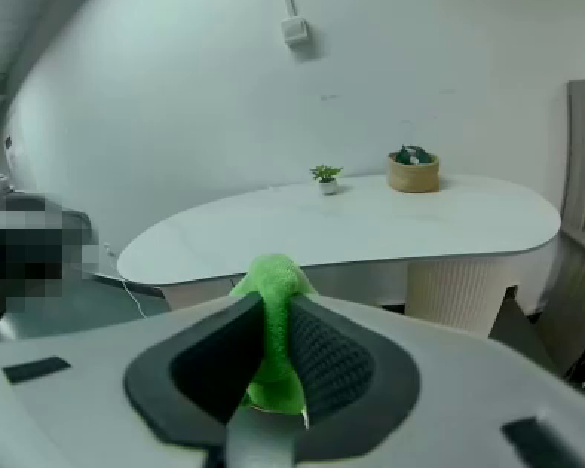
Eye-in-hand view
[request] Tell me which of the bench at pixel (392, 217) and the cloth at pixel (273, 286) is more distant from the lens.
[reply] The bench.
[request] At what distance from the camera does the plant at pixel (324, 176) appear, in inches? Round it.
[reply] 27 inches.
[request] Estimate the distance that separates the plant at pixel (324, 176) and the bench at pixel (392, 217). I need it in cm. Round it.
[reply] 28 centimetres.
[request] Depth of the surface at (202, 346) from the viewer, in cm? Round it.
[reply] 7 centimetres.
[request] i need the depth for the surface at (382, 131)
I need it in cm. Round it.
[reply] 74 centimetres.
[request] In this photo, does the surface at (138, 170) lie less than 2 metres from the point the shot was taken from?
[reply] Yes.
